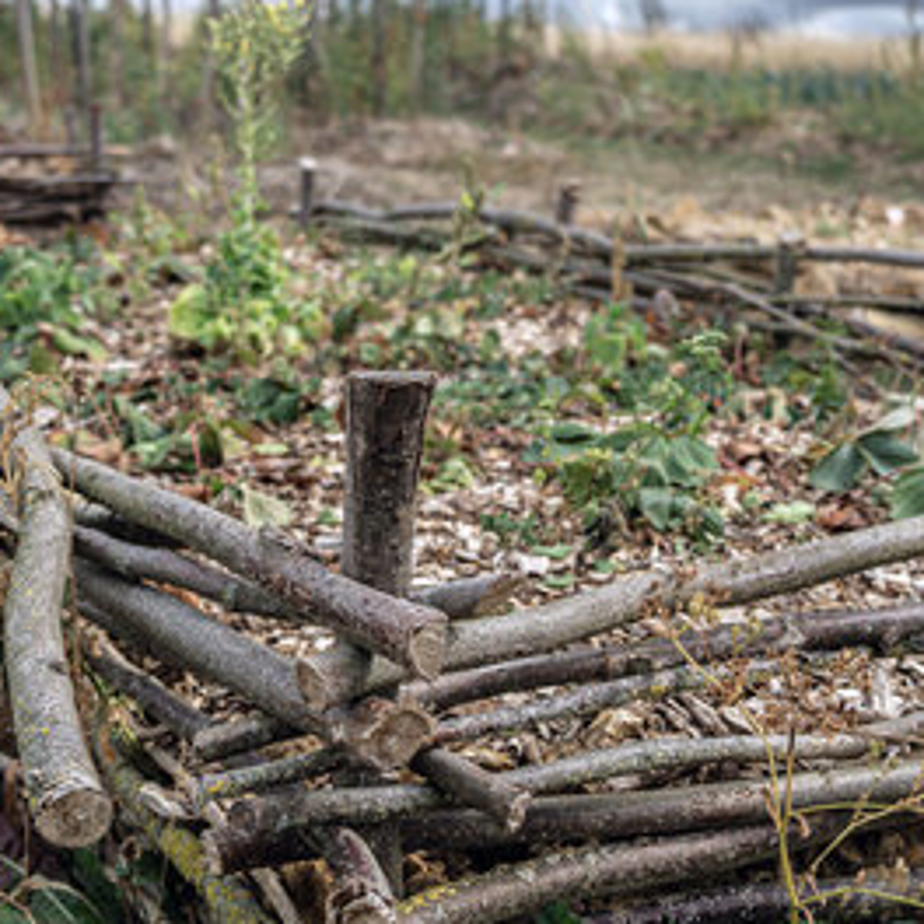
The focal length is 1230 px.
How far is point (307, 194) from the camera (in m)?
6.637
